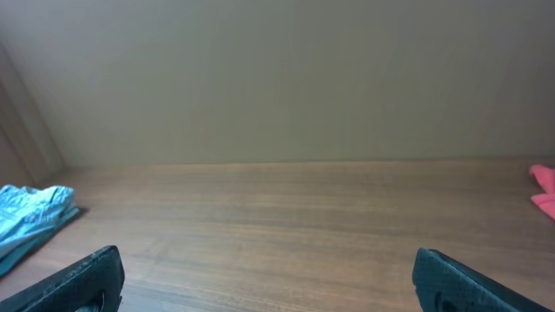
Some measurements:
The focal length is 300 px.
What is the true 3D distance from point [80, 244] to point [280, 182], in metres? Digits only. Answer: 0.399
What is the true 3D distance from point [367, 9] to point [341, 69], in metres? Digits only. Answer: 0.110
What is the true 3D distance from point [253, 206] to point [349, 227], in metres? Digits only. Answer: 0.189
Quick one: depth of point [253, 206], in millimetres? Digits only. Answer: 572
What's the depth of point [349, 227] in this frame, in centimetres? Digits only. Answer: 46.7
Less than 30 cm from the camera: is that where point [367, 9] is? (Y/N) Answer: N
